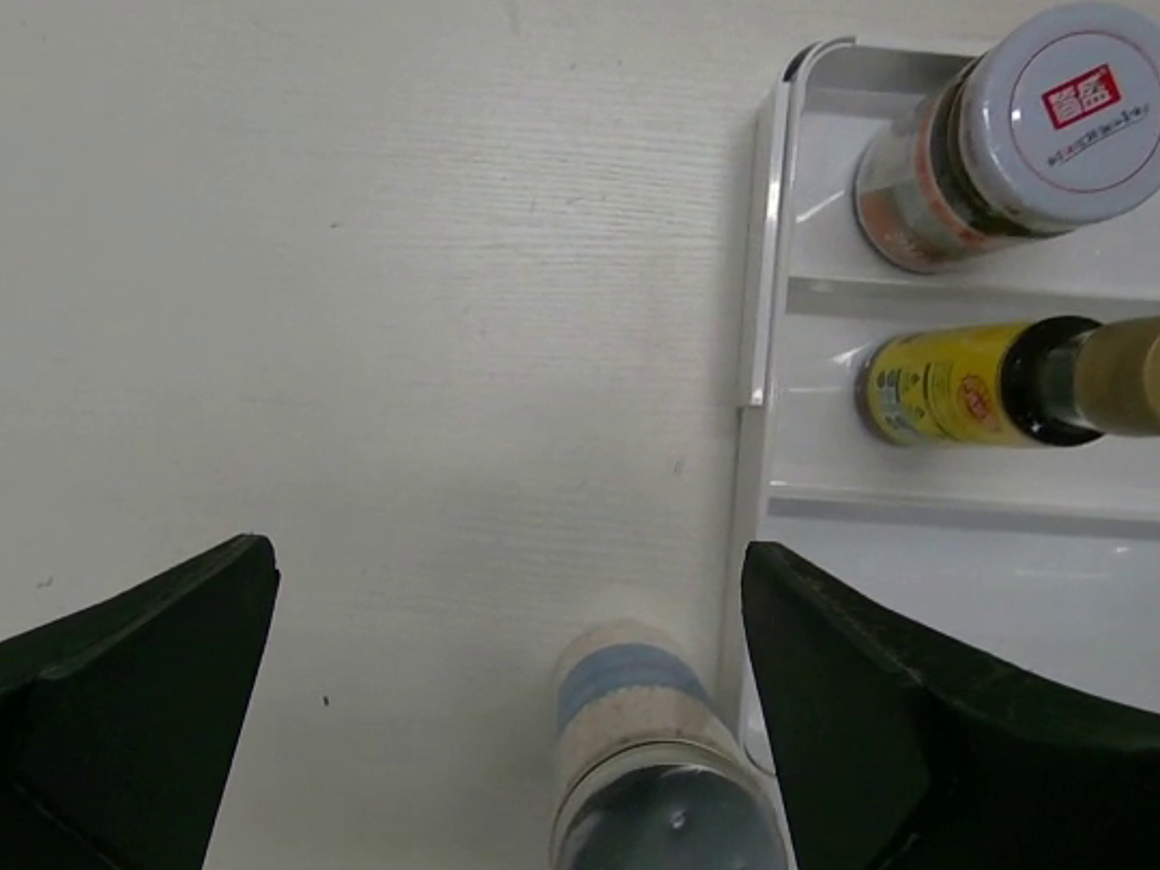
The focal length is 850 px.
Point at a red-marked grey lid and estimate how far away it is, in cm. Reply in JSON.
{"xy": [1077, 106], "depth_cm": 23.4}
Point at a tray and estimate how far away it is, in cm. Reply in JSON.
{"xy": [1100, 542], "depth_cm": 33.8}
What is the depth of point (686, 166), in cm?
34.1
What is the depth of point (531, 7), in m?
0.340
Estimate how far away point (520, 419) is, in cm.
34.7
